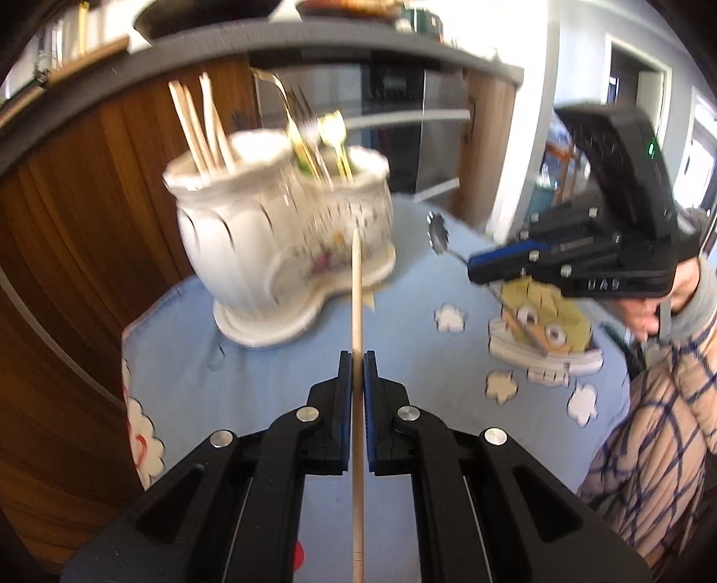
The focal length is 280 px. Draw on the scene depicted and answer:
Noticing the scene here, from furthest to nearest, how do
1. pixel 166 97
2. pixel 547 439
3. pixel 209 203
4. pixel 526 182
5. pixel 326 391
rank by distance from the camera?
pixel 526 182, pixel 166 97, pixel 547 439, pixel 209 203, pixel 326 391

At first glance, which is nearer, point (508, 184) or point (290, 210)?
point (290, 210)

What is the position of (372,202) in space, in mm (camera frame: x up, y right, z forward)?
(69, 13, 198)

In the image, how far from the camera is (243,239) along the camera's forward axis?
143 mm

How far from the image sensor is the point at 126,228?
0.913 ft

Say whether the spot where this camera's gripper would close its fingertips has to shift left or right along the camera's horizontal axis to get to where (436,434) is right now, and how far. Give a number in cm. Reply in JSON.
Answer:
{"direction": "right", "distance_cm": 2.3}

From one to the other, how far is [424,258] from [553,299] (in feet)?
0.528

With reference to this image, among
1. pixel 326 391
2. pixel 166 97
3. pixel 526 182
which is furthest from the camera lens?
pixel 526 182

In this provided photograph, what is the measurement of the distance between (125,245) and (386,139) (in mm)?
520

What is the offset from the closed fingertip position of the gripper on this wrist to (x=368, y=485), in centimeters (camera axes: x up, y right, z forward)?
(-8.8, 0.9, 1.6)

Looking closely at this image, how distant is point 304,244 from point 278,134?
0.080 meters

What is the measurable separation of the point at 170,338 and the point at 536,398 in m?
0.328

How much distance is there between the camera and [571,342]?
0.215m

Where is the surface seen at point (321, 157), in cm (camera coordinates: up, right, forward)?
(12.1, -3.0, 22.2)

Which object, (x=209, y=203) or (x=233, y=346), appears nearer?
(x=209, y=203)

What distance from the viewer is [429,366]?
0.210 meters

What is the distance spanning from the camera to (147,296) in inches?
13.89

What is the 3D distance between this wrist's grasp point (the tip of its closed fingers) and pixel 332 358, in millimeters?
89

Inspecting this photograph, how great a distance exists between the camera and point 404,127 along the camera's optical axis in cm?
52.4

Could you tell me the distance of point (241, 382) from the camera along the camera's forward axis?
0.643 feet

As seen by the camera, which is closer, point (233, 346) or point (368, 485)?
point (368, 485)

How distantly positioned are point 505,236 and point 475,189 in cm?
39.8

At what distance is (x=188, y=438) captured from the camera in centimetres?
15.9

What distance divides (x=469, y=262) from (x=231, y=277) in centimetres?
16.0

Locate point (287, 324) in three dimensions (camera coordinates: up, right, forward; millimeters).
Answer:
(-24, -54, 215)

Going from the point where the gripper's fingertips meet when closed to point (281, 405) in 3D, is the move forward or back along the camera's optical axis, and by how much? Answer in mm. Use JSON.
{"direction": "forward", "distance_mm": 55}

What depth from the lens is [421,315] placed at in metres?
0.247
